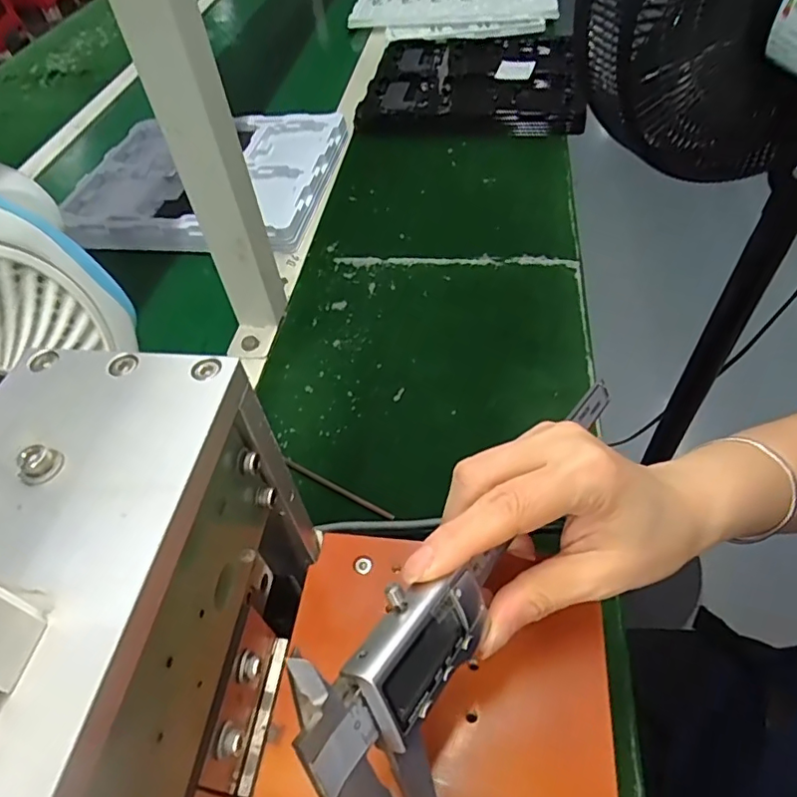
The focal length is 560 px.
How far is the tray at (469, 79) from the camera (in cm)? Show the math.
Edge pixels: (358, 104), (585, 103)
Physical size ≈ 34.7 cm
Size in pixels = √((585 − 358)² + (104 − 103)²) = 227 px
Depth = focal length × physical size / size in pixels = 560 × 34.7 / 227 = 85.6 cm
